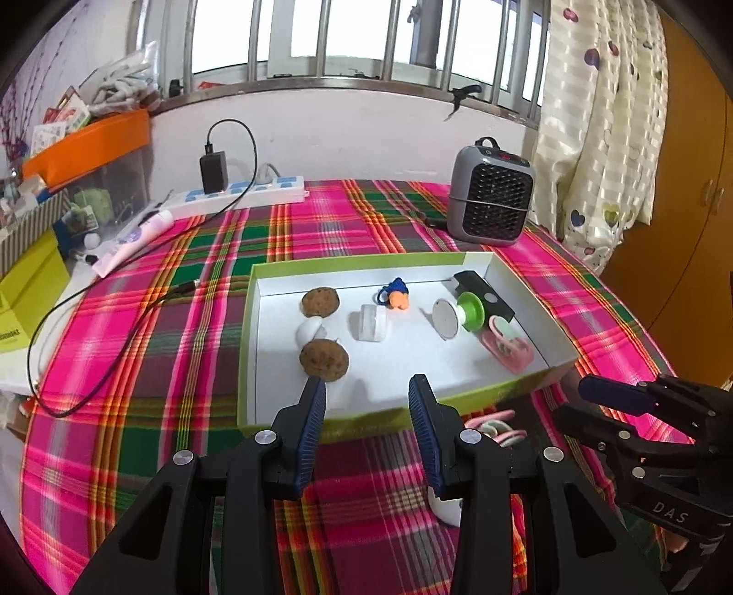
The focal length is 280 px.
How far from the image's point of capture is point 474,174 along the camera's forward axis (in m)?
0.289

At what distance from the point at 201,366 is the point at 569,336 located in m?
0.341

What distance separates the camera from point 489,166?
0.921ft

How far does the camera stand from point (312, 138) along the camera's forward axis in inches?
19.32

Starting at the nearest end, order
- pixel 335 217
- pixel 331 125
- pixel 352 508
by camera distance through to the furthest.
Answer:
pixel 352 508
pixel 335 217
pixel 331 125

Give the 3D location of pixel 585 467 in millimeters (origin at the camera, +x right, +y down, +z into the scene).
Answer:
(162, 116, 136)

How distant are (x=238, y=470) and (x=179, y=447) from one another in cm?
12.1

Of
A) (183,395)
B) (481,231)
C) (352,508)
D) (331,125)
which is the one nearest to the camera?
(352,508)

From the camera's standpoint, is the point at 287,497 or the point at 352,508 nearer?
the point at 287,497

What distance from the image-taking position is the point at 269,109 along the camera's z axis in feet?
1.401

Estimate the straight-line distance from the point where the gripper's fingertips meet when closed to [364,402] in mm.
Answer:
52

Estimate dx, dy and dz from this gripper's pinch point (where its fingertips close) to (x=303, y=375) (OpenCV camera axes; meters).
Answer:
(-0.043, 0.010, 0.056)

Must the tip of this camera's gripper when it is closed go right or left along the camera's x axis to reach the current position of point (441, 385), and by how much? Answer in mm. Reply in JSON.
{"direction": "right", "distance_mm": 53}

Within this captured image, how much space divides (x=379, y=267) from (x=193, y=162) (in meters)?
0.501

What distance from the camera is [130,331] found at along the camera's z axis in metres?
0.196

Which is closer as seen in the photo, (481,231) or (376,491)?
(376,491)

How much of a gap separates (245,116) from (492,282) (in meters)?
0.536

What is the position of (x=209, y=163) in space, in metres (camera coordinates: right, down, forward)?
(-0.245, -0.231, 0.347)

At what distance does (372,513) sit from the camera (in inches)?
4.91

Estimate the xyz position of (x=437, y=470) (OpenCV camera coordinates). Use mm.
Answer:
(20, 44, 67)

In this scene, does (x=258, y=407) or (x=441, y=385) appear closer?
(x=258, y=407)

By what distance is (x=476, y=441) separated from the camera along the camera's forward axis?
72mm

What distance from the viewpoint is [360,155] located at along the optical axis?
0.538 m

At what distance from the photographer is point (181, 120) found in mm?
379

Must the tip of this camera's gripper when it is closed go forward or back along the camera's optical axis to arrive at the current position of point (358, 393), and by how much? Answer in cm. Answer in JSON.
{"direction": "forward", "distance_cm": 5.1}

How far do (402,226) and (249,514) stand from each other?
374 millimetres

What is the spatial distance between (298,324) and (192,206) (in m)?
0.318
